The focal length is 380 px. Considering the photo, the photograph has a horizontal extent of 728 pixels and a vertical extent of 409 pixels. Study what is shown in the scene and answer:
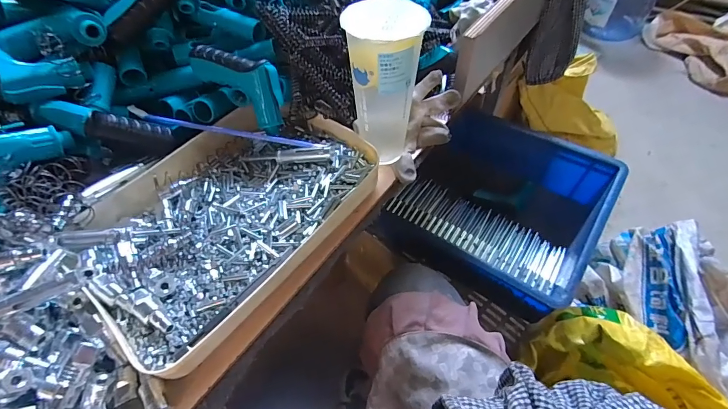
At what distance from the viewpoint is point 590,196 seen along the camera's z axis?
737 millimetres

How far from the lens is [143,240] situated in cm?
41.5

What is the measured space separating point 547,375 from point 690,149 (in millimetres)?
1043

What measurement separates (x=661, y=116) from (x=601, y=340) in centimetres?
114.3

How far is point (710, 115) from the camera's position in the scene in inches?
51.06

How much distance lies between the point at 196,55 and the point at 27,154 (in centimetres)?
20.7

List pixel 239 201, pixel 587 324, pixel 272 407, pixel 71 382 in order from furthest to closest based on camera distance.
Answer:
pixel 272 407
pixel 587 324
pixel 239 201
pixel 71 382

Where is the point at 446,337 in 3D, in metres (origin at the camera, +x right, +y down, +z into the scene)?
(0.109, 0.176, 0.497)

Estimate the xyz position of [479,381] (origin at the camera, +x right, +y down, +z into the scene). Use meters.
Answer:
(0.142, 0.218, 0.466)

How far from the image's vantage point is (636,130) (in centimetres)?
138.6

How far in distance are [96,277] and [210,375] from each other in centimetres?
14.8

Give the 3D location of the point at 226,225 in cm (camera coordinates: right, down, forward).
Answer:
(-15.3, 2.4, 42.2)

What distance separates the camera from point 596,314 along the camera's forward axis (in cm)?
70.9

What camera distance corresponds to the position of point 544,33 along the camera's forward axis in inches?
28.82

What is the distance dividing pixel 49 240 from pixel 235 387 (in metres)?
0.23

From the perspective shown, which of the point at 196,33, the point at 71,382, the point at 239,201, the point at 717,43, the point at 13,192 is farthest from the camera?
the point at 717,43

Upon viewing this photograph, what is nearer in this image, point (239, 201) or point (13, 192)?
point (13, 192)

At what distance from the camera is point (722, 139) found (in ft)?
4.05

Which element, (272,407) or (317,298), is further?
(317,298)

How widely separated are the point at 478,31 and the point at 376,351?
466mm

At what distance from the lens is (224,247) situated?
402 mm

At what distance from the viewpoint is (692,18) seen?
5.501 ft

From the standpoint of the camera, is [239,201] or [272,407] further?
[272,407]
